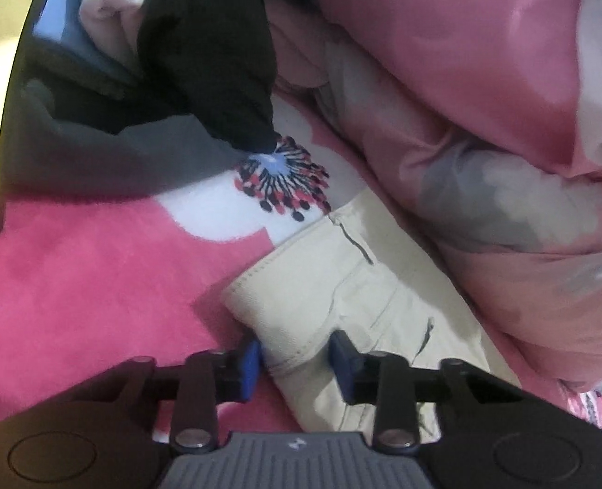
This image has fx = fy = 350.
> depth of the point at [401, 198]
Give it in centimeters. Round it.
approximately 36 centimeters
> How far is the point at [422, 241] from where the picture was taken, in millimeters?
approximately 369 millimeters
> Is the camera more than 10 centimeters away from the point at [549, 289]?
yep
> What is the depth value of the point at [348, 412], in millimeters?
approximately 147 millimeters
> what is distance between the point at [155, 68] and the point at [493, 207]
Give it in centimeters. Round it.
approximately 28 centimeters
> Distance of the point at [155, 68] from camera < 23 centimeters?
yep
